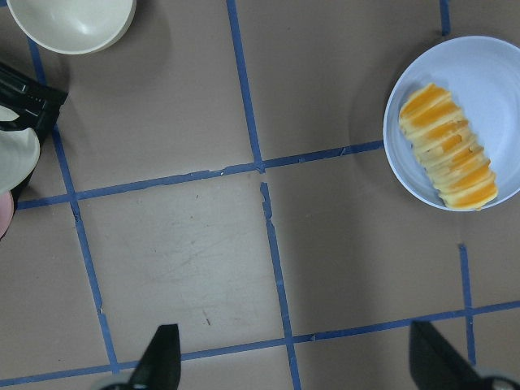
gripper has to go left to reach the plate at (500, 76)? no
What is the remaining forward travel for the fingers to reach the plate at (500, 76)? 308 millimeters
For alignment with the bread at (448, 146), would you move the gripper left or right? right
Report the bread at (448, 146)'s offset above or below the gripper's aim line in the gripper's frame. up 83 millimeters
How far away does the bread at (448, 146) sit from the point where this was shot? 416 millimeters
